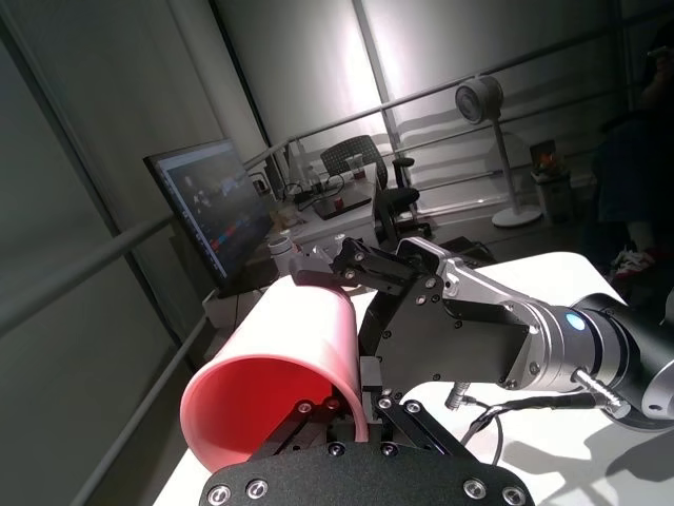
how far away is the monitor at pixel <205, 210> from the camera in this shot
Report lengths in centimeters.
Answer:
Close to 112.4 cm.
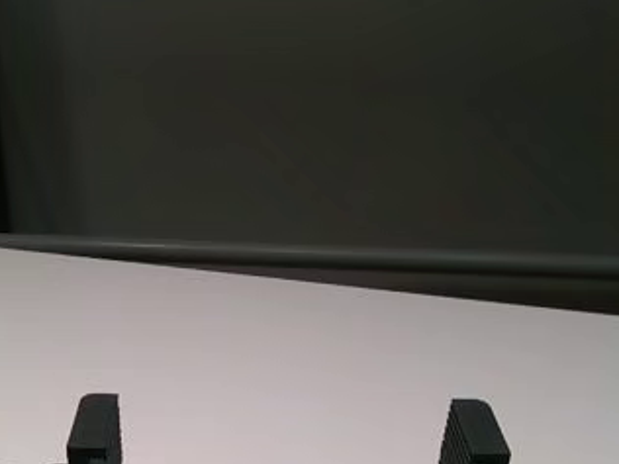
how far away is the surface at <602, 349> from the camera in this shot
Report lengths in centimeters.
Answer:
Close to 41.6 cm.
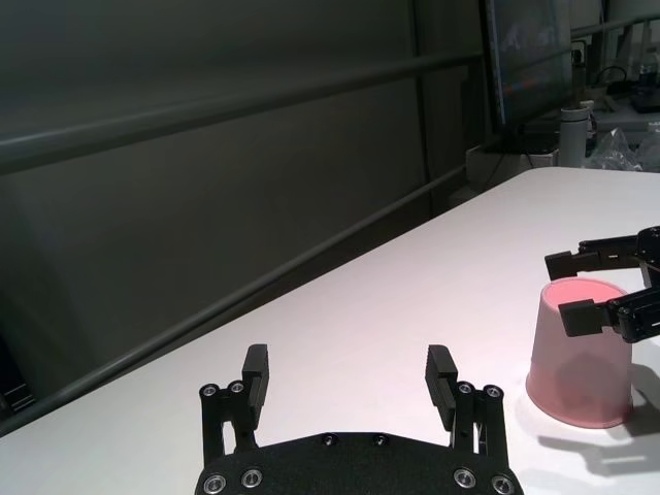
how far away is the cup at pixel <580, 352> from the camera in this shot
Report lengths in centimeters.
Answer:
Close to 25.3 cm.
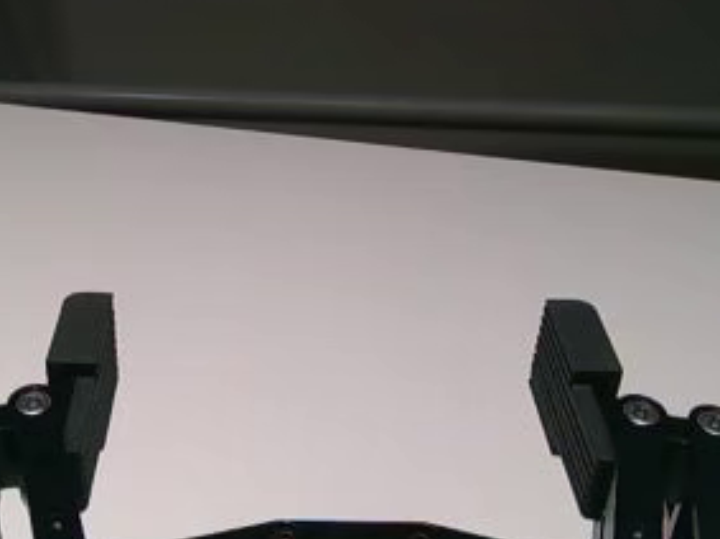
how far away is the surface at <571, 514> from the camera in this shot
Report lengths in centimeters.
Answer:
Close to 29.1 cm.
